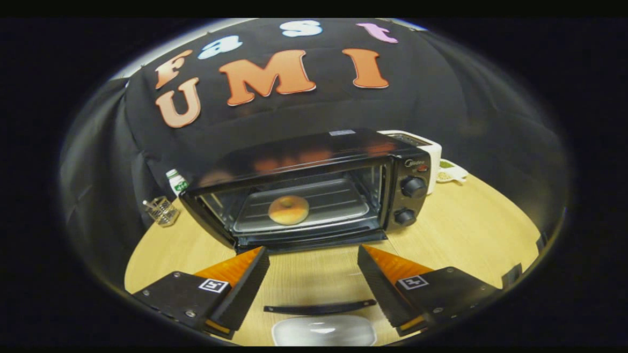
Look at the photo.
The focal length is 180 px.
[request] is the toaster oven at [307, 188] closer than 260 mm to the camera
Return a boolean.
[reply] False
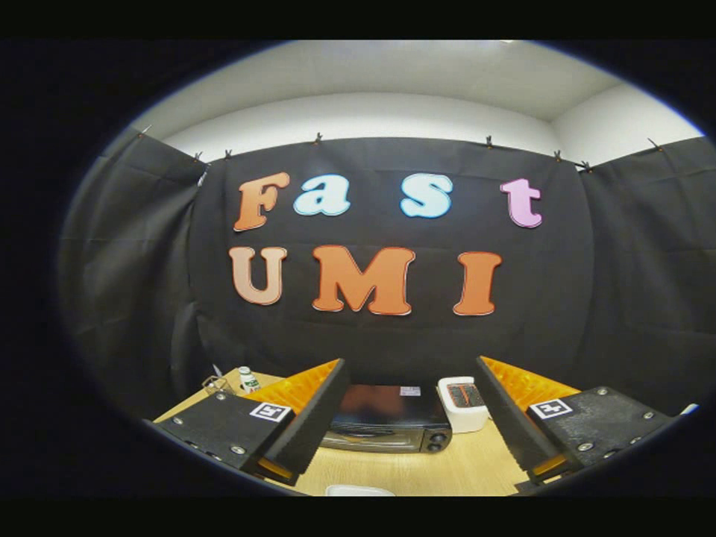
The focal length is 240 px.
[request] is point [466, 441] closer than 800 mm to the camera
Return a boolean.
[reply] True
